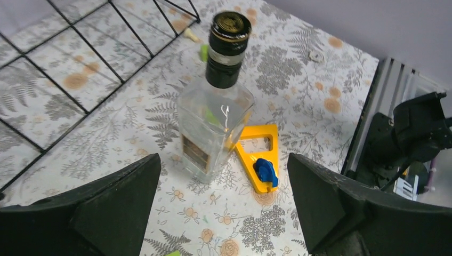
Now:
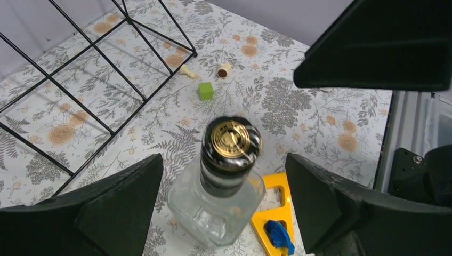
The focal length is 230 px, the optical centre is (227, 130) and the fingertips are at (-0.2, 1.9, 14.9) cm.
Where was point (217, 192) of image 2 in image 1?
[219, 80]
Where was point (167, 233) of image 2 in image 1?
[168, 167]
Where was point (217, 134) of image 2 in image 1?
[221, 19]
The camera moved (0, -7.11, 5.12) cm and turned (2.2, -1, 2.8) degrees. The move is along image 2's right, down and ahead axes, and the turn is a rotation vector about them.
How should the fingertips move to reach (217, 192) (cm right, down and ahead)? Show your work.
Match in image 1: (219, 80)
Lens distortion: small
Without the rotation = (219, 80) rotated by (-2.2, 1, -2.8) degrees = (221, 90)
Parallax in y = 90 − 192 = -102 px
Pixels from centre = 90 − 130 = -40 px
Depth = (focal length × move down − pixels from centre × move ahead) ÷ parallax = (230 × (-7.11) − (-40) × 5.12) ÷ (-102) = (-1635.3 − (-204.8)) ÷ (-102) = -1430.5 ÷ (-102) = 14.0 cm
Right of the camera = (x − centre x) × depth ÷ focal length = (217 − 227) × 14.0 ÷ 230 = -0.6 cm
Down from the camera = (y − centre y) × depth ÷ focal length = (192 − 130) × 14.0 ÷ 230 = 3.8 cm
From the fingertips = (right, down, depth) − fingertips = (-0.6, 3.8, 14.0) − (-0.2, 1.9, 14.9) = (-0.4, 1.9, -0.9) cm
Would the fingertips close on that exact spot? yes
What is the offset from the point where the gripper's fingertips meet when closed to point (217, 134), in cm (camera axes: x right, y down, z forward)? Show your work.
Match in image 1: (221, 19)
Lens distortion: small
Without the rotation = (221, 19) rotated by (-2.2, 1, -2.8) degrees = (220, 30)
Parallax in y = 30 − 134 = -104 px
Pixels from centre = 30 − 130 = -100 px
Depth = (focal length × move down − pixels from centre × move ahead) ÷ parallax = (230 × (-7.11) − (-100) × 5.12) ÷ (-104) = (-1635.3 − (-512)) ÷ (-104) = -1123.3 ÷ (-104) = 10.8 cm
Right of the camera = (x − centre x) × depth ÷ focal length = (217 − 227) × 10.8 ÷ 230 = -0.5 cm
Down from the camera = (y − centre y) × depth ÷ focal length = (134 − 130) × 10.8 ÷ 230 = 0.2 cm
From the fingertips = (right, down, depth) − fingertips = (-0.5, 0.2, 10.8) − (-0.2, 1.9, 14.9) = (-0.3, -1.7, -4.1) cm
Would the fingertips close on that exact spot? no
